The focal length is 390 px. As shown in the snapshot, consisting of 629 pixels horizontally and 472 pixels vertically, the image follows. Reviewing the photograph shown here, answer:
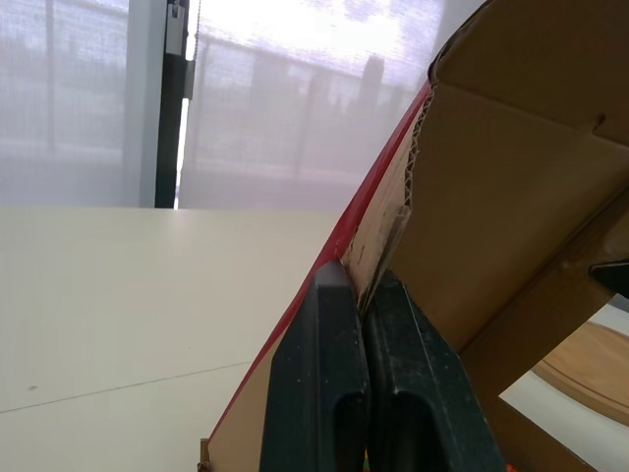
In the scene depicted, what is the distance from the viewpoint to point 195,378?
0.289 meters

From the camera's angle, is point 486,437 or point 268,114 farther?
point 268,114

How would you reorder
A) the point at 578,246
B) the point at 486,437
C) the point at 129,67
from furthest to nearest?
the point at 129,67
the point at 578,246
the point at 486,437

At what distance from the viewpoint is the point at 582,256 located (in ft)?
0.716

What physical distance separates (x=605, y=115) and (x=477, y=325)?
0.163 meters

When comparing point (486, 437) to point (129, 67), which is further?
point (129, 67)

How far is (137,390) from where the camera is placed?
26.8 centimetres

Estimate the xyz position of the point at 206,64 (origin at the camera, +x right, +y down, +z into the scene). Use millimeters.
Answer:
(-195, -308, 688)

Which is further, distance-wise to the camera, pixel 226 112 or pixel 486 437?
pixel 226 112

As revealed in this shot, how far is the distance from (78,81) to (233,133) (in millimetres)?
271

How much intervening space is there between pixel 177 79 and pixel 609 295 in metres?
0.680

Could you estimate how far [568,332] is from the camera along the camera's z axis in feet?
0.751

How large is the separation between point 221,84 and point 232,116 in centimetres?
6.3

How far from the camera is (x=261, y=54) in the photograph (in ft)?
2.414

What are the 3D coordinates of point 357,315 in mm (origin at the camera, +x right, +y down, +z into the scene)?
(7, 14, 69)

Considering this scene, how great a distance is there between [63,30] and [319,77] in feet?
1.492

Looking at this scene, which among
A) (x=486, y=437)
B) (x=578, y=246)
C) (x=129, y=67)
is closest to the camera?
(x=486, y=437)

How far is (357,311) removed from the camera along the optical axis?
7.0 centimetres

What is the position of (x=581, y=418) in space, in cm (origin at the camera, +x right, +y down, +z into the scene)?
(24.7, 16.9, 36.0)

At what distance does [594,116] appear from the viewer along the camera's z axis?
0.420 ft

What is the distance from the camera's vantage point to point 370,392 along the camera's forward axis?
5.8 cm

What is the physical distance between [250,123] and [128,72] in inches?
9.21

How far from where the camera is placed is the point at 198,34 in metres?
0.659
